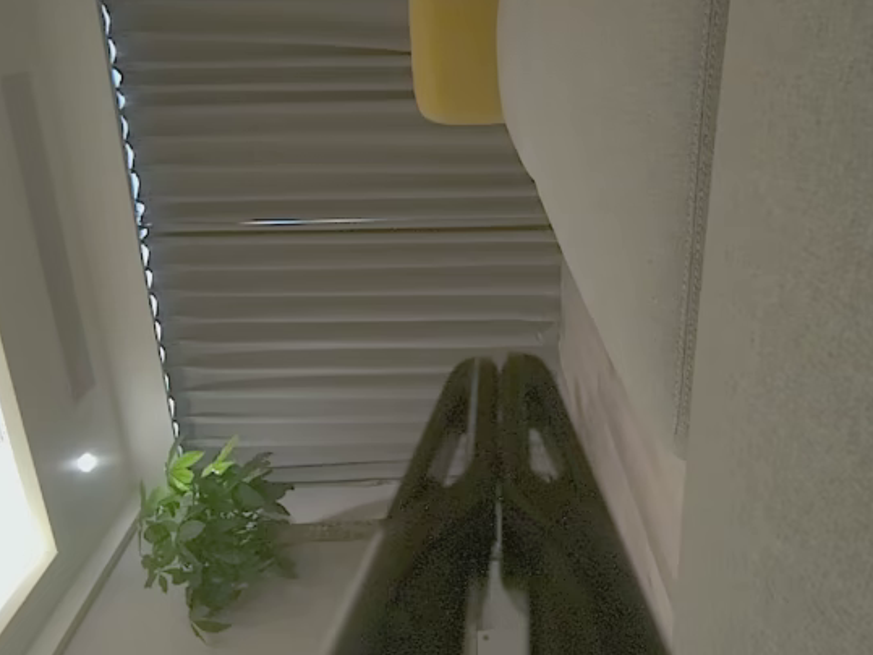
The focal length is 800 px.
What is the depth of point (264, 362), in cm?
413.0
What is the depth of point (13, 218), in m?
3.357
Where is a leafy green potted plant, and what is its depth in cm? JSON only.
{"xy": [212, 514], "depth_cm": 347.6}
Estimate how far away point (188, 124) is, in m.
3.708
